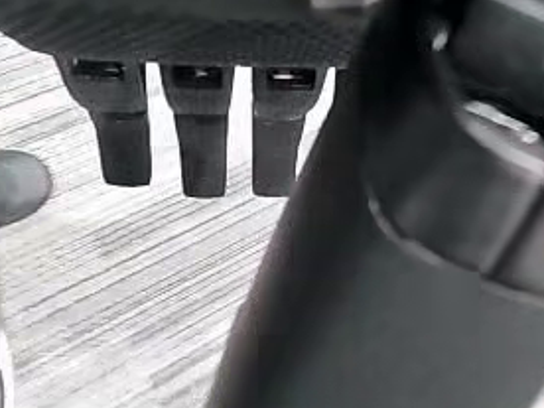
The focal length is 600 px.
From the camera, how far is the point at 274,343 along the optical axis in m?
0.068

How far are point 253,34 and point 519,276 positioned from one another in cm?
3.8

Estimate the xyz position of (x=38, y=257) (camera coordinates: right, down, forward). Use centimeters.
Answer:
(-22.3, 5.1, 56.2)

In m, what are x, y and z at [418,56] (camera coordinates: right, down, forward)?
(0.013, -0.013, 0.056)

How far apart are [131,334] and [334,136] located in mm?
562

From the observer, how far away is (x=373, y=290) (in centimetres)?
5.9

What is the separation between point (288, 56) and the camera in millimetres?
74

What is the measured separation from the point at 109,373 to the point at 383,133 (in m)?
0.574

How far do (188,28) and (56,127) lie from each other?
549 millimetres

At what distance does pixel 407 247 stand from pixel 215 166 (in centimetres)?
9.9

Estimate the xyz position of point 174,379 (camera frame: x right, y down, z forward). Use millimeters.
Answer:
(-101, 181, 597)

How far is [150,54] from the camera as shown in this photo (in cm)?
7.6

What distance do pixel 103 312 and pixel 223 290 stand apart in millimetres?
124

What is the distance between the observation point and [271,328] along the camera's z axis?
6.9 centimetres

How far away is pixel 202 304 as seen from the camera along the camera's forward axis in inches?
24.09

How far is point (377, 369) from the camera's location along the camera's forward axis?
63 mm

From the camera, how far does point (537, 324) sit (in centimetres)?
5.9

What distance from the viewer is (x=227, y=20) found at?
6.4 centimetres
